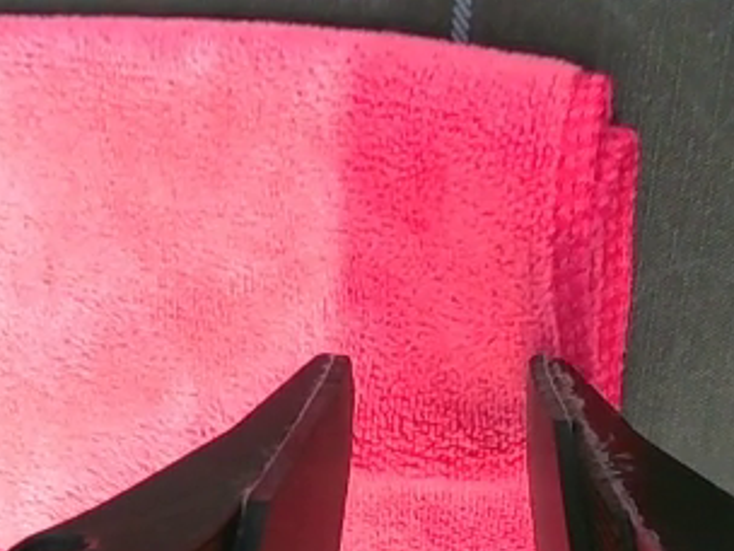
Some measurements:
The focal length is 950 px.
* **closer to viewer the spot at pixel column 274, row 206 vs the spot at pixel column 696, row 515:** The spot at pixel column 696, row 515.
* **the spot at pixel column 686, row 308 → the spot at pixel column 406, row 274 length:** 2 inches.
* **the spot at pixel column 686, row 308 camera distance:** 6 inches.
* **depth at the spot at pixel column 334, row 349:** 6 inches.
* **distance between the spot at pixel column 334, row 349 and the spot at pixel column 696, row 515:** 3 inches.
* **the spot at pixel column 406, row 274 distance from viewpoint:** 6 inches.
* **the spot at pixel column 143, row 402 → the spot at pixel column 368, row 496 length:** 2 inches.
